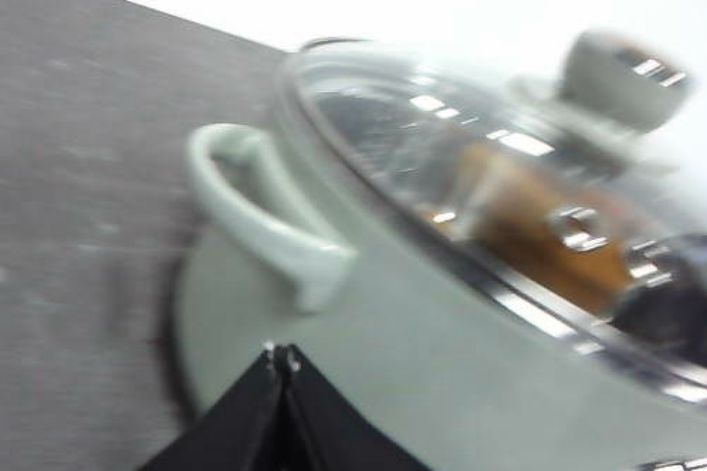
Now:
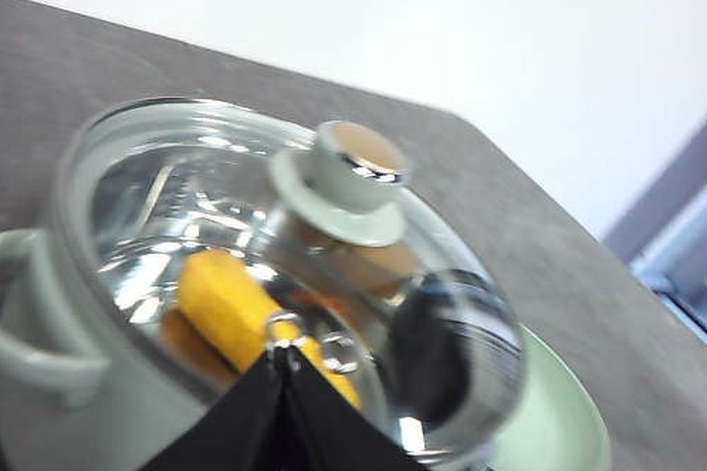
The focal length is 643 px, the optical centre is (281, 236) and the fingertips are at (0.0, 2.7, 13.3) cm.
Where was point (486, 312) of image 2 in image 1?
out of view
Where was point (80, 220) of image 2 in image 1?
[315, 110]
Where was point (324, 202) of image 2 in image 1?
[590, 114]
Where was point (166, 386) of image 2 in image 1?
[433, 275]
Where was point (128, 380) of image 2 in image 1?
[381, 274]
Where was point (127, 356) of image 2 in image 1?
[383, 238]
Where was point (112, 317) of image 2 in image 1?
[368, 188]
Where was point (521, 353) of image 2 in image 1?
out of view
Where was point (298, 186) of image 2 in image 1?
[555, 101]
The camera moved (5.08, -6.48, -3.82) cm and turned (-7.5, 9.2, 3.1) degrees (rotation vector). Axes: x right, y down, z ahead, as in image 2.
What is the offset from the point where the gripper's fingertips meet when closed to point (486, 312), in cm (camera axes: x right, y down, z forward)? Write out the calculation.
In image 1: out of view, so can't triangulate
Depth by eye ≈ 33.5 cm
Right of the camera = (x - centre x) · depth / focal length = (486 - 281) · 33.5 / 643 = 10.7 cm
Down from the camera = (y - centre y) · depth / focal length = (312 - 236) · 33.5 / 643 = 4.0 cm
Offset = (right, down, depth) - fingertips = (10.7, 4.0, 33.5) - (0.0, 2.7, 13.3) = (10.7, 1.3, 20.2) cm
Between the fingers? no
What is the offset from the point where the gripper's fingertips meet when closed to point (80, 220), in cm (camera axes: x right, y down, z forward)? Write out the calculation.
In image 1: (315, 110)
Lens distortion: small
Without the rotation = (315, 110) rotated by (7.5, -9.2, -3.1) degrees = (201, 20)
Disparity in y = 20 - 220 = -200 px
Pixels from centre = 20 - 236 = -216 px
Depth = (focal length · move down - pixels from centre · move ahead) / disparity = (643 · (-6.48) - (-216) · (-3.82)) / (-200) = (-4166.64 - 825.12) / (-200) = -4991.76 / (-200) = 25.0 cm
Right of the camera = (x - centre x) · depth / focal length = (80 - 281) · 25.0 / 643 = -7.8 cm
Down from the camera = (y - centre y) · depth / focal length = (220 - 236) · 25.0 / 643 = -0.6 cm
Offset = (right, down, depth) - fingertips = (-7.8, -0.6, 25.0) - (0.0, 2.7, 13.3) = (-7.8, -3.3, 11.7) cm
Between the fingers? no
